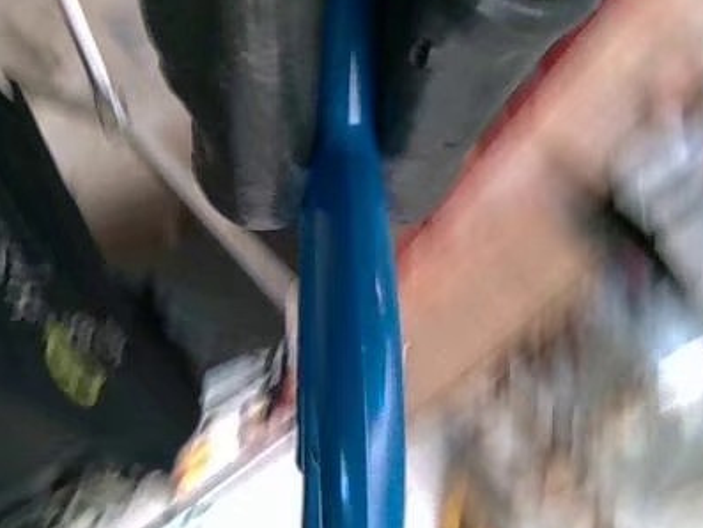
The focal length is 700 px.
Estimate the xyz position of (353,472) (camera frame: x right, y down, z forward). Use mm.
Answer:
(0, 20, 70)

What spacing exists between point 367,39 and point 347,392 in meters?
0.034

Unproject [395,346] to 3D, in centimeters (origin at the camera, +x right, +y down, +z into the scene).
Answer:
(0.4, 0.8, 7.4)

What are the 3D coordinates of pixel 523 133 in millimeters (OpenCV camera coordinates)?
(172, -132, 718)

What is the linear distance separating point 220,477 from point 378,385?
73.8 centimetres

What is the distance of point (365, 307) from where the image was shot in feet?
0.235

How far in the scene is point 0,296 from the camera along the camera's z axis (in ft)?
2.184

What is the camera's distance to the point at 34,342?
0.677 metres

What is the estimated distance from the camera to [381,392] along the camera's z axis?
71 millimetres

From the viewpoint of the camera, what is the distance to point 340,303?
71 millimetres

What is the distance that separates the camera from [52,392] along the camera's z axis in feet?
2.169

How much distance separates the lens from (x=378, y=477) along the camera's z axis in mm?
70

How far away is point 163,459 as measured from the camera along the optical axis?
0.755 metres

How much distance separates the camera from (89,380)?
72.0 centimetres
